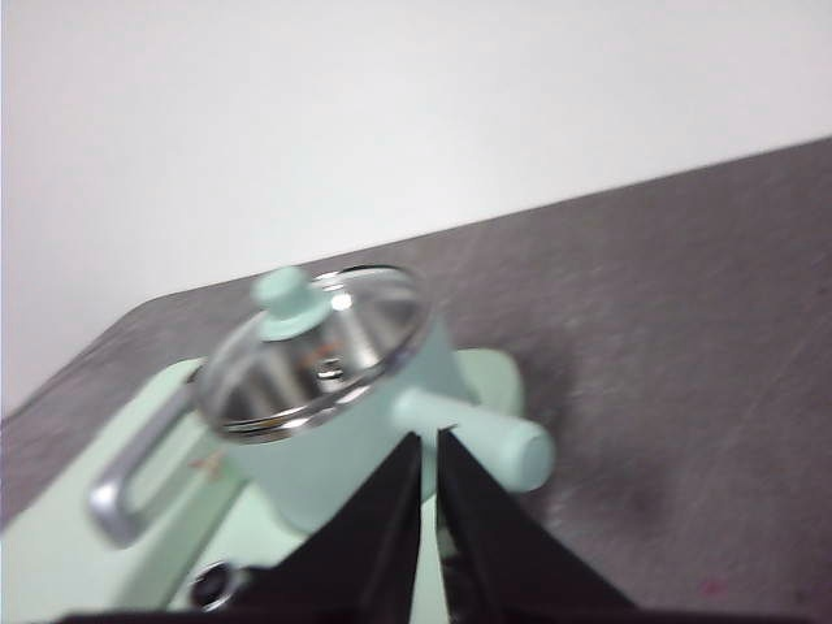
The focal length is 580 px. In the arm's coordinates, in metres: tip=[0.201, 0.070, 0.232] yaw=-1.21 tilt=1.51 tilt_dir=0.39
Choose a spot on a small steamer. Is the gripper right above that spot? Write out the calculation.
Small steamer: at (341, 449)
Where the gripper would land: below the picture
Error right in the picture ~ -0.087 m
Error up in the picture ~ 0.145 m
Picture right, in the arm's axes = (cos(yaw), sin(yaw)) = (cos(-1.21), sin(-1.21)) = (0.353, -0.936)
Picture up, in the arm's axes = (-sin(yaw), cos(yaw)) = (0.936, 0.353)
Move = error right * picture right + error up * picture up = -0.087 * (0.353, -0.936) + 0.145 * (0.936, 0.353) = (0.105, 0.133) m
New position = tip + move = (0.201, 0.070) + (0.105, 0.133) = (0.306, 0.203) m
Length of the move = sqrt(0.105**2 + 0.133**2) = 0.169 m
Lined up (within 0.02 m)? 0.169 >= 0.02, so no
